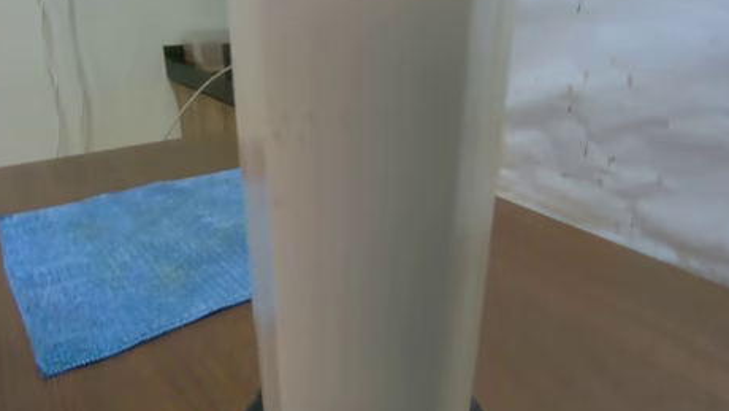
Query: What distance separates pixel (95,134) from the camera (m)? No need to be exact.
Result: 1.53 meters
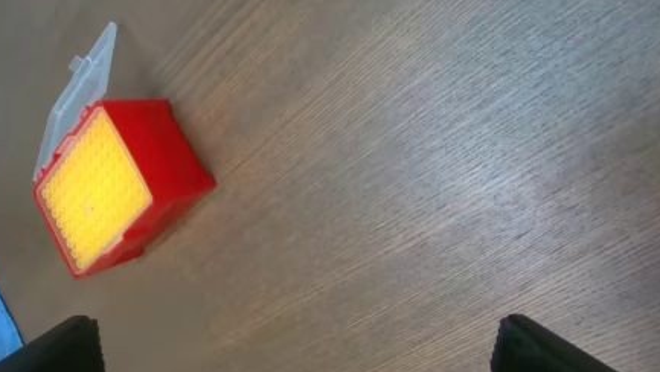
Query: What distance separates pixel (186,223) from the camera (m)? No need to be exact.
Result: 0.39 meters
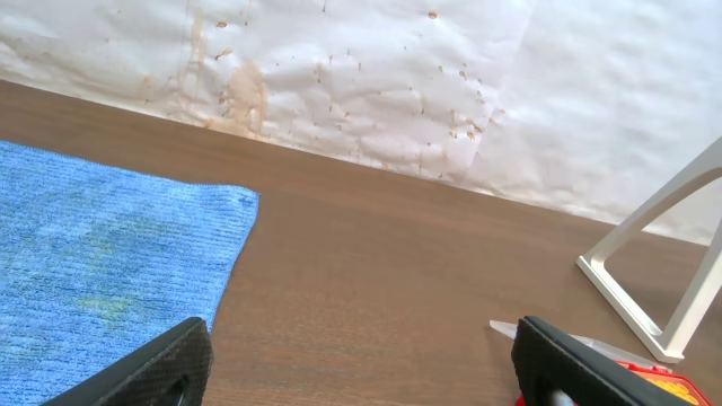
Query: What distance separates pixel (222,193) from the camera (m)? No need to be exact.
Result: 0.42 meters
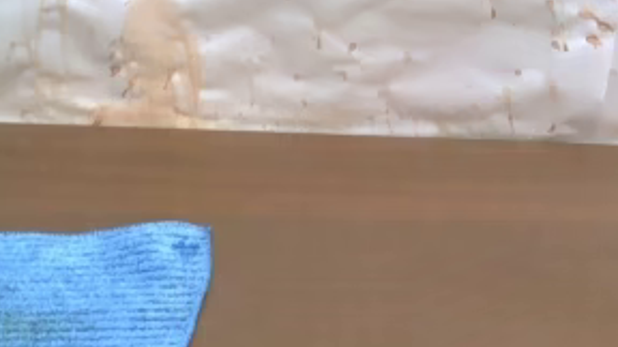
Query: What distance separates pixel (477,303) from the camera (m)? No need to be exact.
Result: 0.40 meters
